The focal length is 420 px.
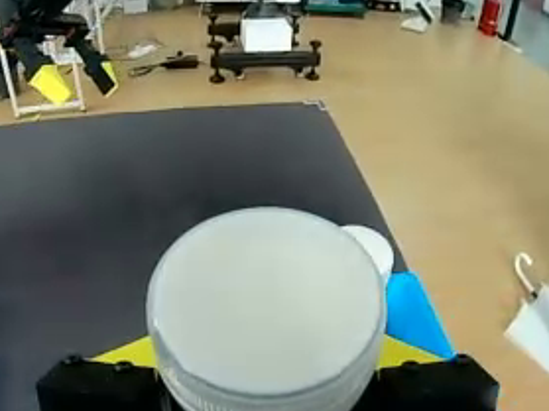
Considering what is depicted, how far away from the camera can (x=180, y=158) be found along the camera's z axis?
60.0 centimetres

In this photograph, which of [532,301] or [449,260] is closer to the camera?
[532,301]

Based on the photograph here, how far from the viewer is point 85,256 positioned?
0.452 m

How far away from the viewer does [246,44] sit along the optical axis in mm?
2388

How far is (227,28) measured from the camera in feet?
9.040

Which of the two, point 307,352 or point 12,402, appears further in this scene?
point 12,402

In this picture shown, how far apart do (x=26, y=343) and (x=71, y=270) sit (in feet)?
0.347

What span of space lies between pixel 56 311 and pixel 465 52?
3620 mm

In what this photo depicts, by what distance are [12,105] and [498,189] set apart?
2.669 m

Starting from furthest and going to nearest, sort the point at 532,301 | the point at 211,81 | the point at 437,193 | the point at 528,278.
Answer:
the point at 211,81 → the point at 437,193 → the point at 528,278 → the point at 532,301

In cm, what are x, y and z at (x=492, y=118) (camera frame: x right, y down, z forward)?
(136.5, -52.8, 231.3)

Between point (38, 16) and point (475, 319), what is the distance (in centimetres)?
144.2

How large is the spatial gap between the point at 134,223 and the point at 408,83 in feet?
8.142

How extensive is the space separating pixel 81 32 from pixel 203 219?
27.3 cm

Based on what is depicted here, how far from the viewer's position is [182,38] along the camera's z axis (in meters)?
2.980

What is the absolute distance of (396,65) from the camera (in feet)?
9.173

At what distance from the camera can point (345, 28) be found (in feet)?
10.892

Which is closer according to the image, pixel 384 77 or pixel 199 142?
pixel 199 142

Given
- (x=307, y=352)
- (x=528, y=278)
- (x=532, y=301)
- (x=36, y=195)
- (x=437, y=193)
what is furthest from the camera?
(x=437, y=193)

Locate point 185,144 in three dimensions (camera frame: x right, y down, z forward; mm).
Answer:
(-136, -93, 627)

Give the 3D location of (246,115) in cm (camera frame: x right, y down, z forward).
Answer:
(-4.8, -15.5, 70.1)

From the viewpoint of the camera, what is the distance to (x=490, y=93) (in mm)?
2576

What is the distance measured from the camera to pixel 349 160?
0.619m
